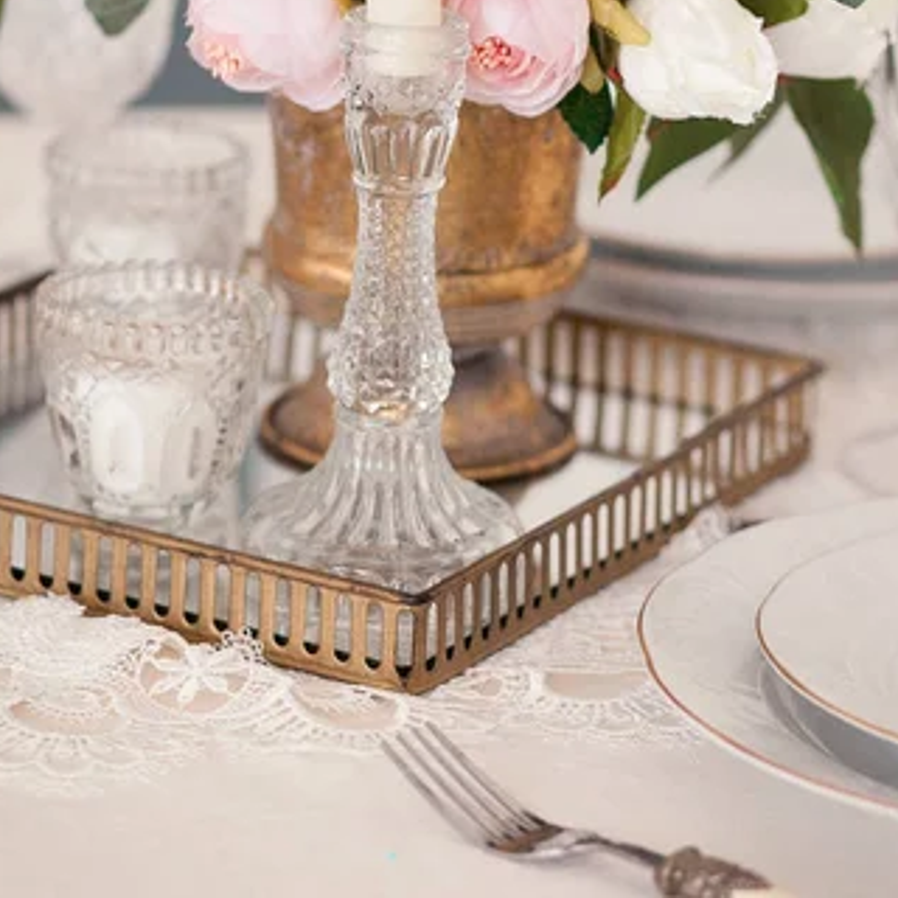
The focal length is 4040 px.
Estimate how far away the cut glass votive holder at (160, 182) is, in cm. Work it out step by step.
Edges: (47, 191), (249, 191)
Real span ≈ 7.1 cm
Apparent span = 249 − 47 = 202 px
Depth = focal length × real span / apparent span = 4040 × 7.1 / 202 = 142.0 cm
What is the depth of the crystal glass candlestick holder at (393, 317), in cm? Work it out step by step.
Edges: (455, 21), (338, 576)
Real span ≈ 16.7 cm
Apparent span = √((455 − 338)² + (576 − 21)²) = 567 px
Depth = focal length × real span / apparent span = 4040 × 16.7 / 567 = 119.0 cm
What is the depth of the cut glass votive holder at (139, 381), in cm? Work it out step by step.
Edges: (157, 264), (157, 528)
Real span ≈ 8.1 cm
Apparent span = 528 − 264 = 264 px
Depth = focal length × real span / apparent span = 4040 × 8.1 / 264 = 124.0 cm
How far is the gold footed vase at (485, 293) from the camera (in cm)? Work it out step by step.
Edges: (470, 102), (470, 479)
Real span ≈ 12.2 cm
Apparent span = 479 − 102 = 377 px
Depth = focal length × real span / apparent span = 4040 × 12.2 / 377 = 130.7 cm
